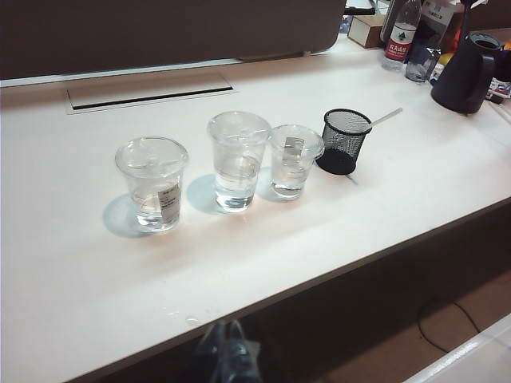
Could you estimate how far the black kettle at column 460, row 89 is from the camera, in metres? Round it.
0.97 m

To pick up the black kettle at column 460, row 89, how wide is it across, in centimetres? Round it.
11 cm

